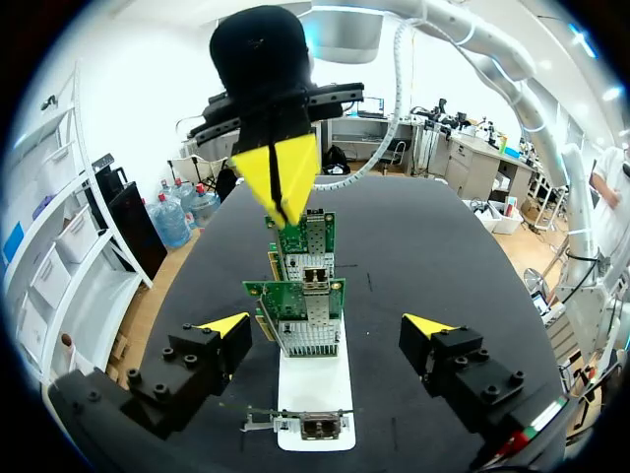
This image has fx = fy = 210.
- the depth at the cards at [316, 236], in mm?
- 189 mm
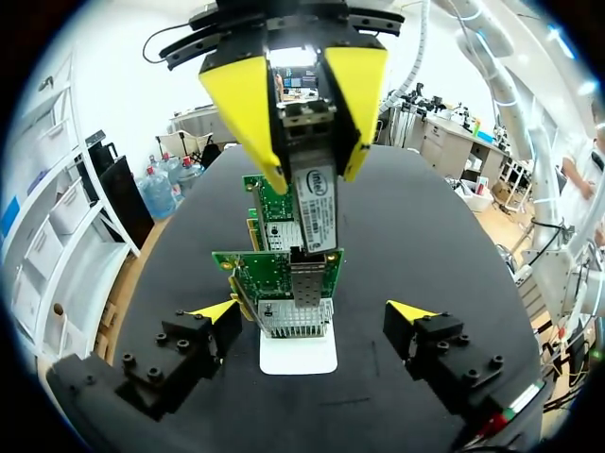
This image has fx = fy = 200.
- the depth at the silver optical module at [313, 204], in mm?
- 63 mm
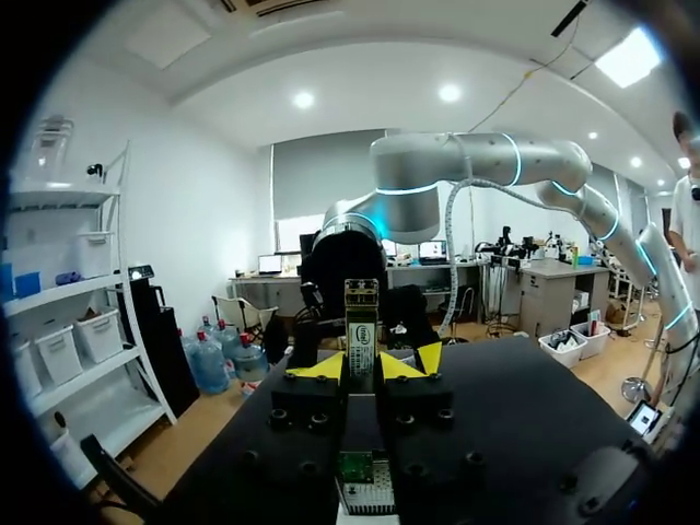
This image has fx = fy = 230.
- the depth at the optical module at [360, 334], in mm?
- 101 mm
